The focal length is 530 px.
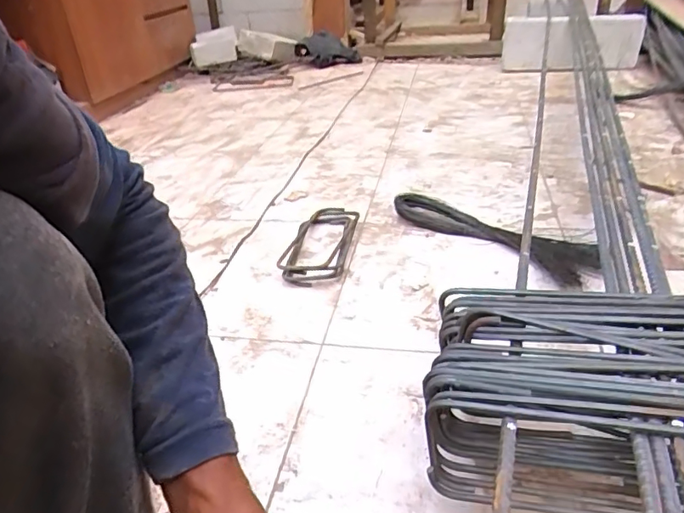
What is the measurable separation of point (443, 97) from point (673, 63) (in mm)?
915

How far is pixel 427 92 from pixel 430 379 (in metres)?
1.884

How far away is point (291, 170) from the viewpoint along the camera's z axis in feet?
4.887

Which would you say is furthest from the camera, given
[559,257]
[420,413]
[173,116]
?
[173,116]

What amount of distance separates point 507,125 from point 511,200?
21.13 inches

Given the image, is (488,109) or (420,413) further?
(488,109)

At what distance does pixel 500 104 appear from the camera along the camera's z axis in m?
1.942

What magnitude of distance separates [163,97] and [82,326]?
8.539 feet

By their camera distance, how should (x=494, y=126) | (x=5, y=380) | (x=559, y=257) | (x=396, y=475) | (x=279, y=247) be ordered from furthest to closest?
(x=494, y=126), (x=279, y=247), (x=559, y=257), (x=396, y=475), (x=5, y=380)

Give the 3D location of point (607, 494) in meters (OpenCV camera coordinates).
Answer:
(0.226, 0.203, 0.453)

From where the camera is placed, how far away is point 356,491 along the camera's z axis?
1.921ft

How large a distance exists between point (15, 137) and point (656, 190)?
1300 mm

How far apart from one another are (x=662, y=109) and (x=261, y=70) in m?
1.870

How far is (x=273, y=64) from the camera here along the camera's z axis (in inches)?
108.88

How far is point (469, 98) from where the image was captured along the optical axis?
200.1 centimetres

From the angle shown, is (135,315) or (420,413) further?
(420,413)

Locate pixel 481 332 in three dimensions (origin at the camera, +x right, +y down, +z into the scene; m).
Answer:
(0.133, 0.073, 0.509)

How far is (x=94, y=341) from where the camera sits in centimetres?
21.8

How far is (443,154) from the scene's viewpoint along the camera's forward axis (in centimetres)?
149.9

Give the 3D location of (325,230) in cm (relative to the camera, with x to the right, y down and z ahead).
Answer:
(-3.5, -5.6, 114.8)

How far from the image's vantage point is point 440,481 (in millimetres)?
491

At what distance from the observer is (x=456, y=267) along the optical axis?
95.5cm

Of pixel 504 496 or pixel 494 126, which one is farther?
pixel 494 126
